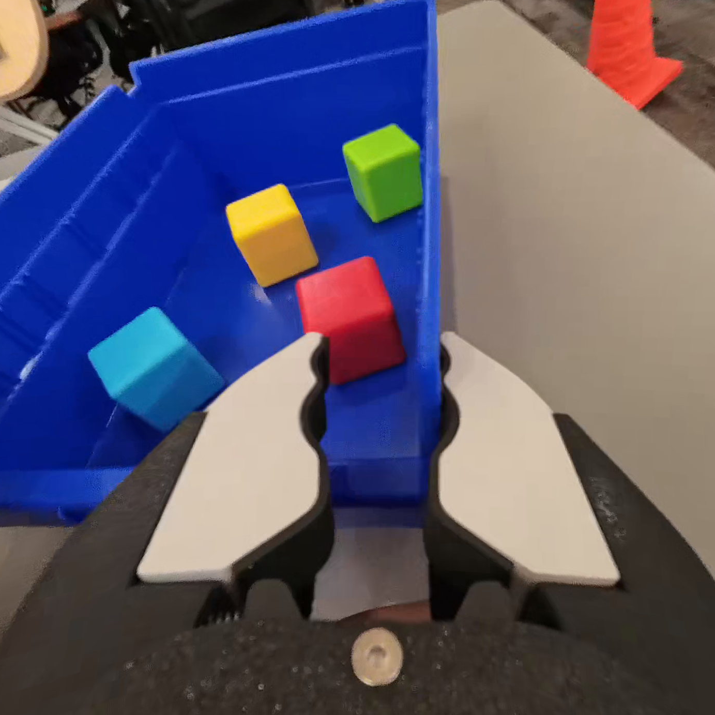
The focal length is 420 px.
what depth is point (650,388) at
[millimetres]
Depth: 173 mm.
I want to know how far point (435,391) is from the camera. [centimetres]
10.3 cm, roughly.
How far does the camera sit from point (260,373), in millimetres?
The camera is 107 mm from point (260,373).
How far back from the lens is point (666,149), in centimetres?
26.6 cm.
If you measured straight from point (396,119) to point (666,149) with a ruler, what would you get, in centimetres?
I'd say 18.1 cm.
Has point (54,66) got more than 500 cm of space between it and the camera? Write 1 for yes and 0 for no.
0
